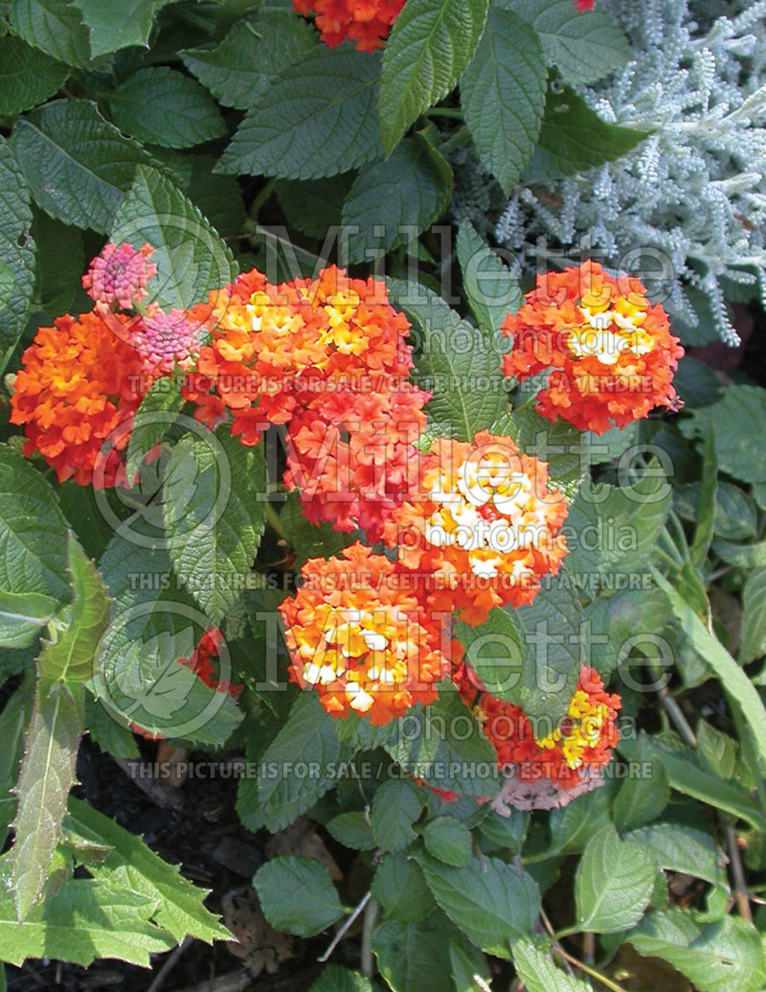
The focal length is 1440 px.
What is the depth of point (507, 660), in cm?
35.0
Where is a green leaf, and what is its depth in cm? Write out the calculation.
Position in the image: (45, 788)
Opposite edges: (21, 918), (60, 684)
Size in pixels = √((60 − 21)² + (918 − 684)²) = 237 px
True size ≈ 5.2 cm
Depth = focal length × true size ÷ size in pixels = 1440 × 5.2 ÷ 237 = 31.6 cm
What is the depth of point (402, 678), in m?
0.309
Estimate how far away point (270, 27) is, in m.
0.418
